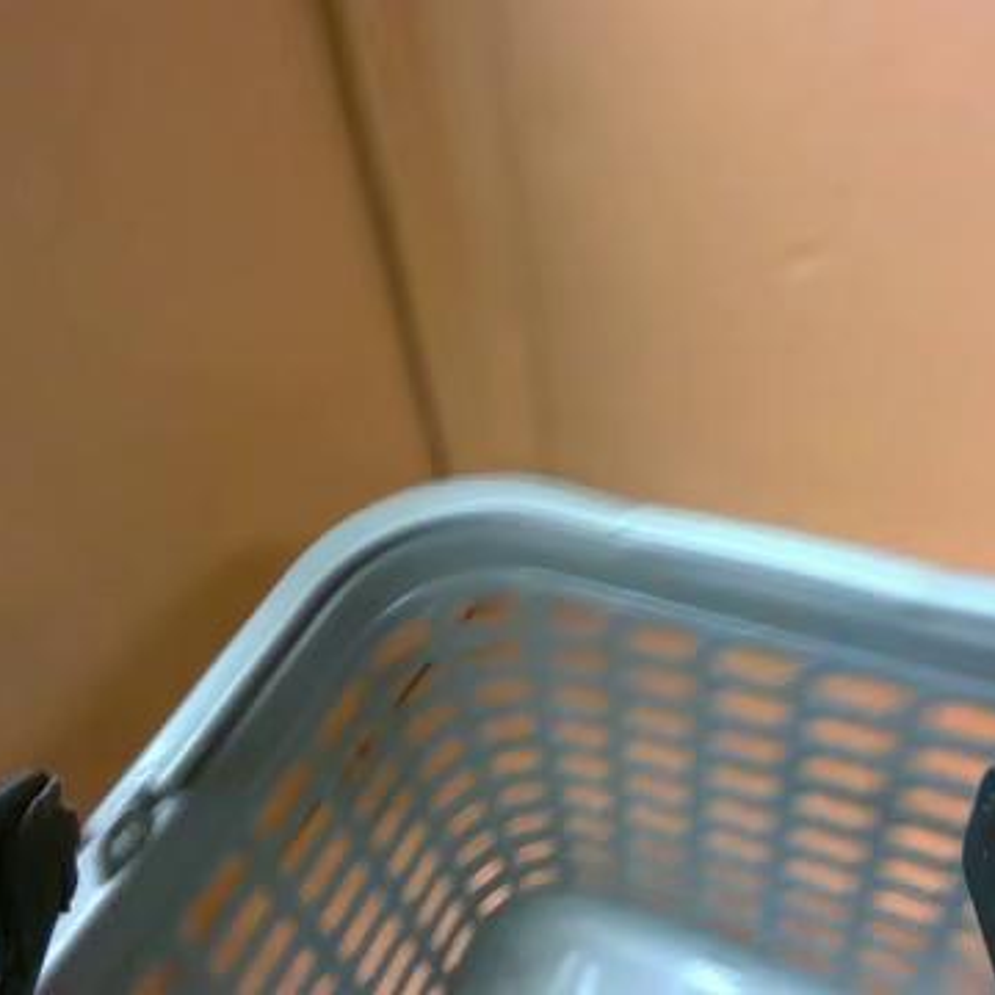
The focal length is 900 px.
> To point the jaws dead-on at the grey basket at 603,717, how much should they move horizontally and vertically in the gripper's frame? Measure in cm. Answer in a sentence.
The alignment correction needed for the grey basket at 603,717 in the end effector's frame is 3.4 cm to the right and 16.7 cm down.
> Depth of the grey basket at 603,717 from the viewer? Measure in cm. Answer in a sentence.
The z-distance from the camera to the grey basket at 603,717 is 36.4 cm.
